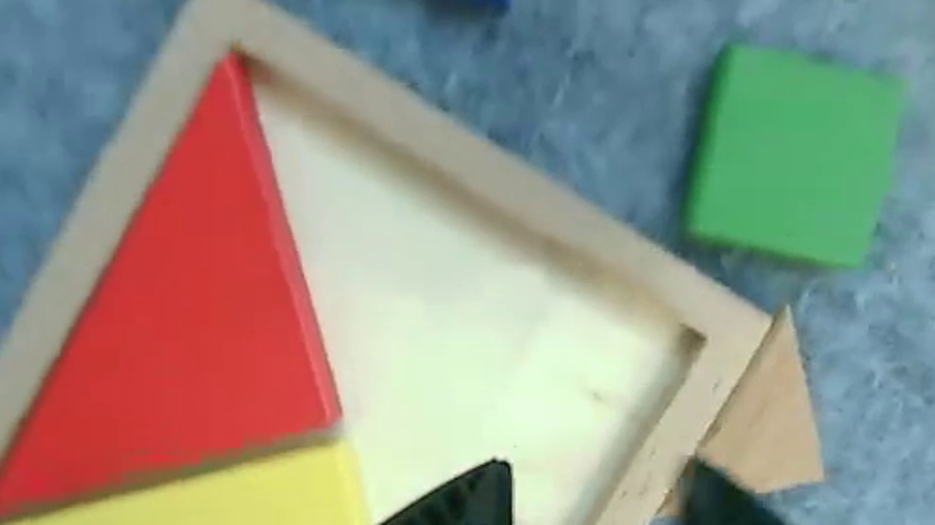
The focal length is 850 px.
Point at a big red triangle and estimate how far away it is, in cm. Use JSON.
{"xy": [189, 363], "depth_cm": 15.5}
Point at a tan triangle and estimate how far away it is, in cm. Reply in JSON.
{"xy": [764, 440], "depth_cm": 16.5}
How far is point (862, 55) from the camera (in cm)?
16.5
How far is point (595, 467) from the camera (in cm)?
16.7
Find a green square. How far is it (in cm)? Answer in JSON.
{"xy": [794, 157], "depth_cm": 15.7}
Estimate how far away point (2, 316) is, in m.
0.164
